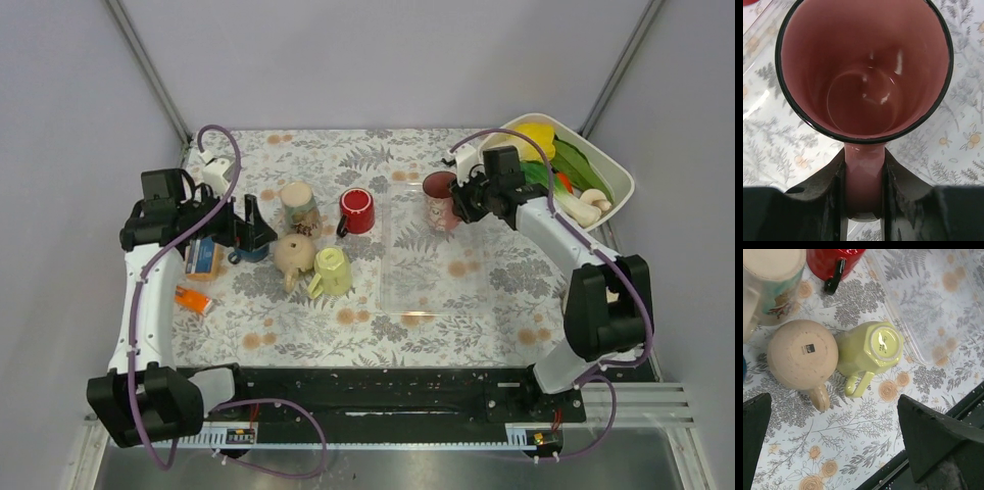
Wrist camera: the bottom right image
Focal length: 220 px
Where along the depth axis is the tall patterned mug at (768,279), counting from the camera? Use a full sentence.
Looking through the camera, the tall patterned mug at (768,279) is about 21.8 cm away.
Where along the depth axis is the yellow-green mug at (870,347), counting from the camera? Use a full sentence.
Looking through the camera, the yellow-green mug at (870,347) is about 27.8 cm away.
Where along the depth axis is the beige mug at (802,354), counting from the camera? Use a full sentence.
Looking through the camera, the beige mug at (802,354) is about 27.3 cm away.
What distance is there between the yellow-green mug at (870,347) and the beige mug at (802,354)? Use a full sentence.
distance from the yellow-green mug at (870,347) to the beige mug at (802,354) is roughly 8.8 cm
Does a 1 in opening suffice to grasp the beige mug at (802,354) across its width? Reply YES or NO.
NO
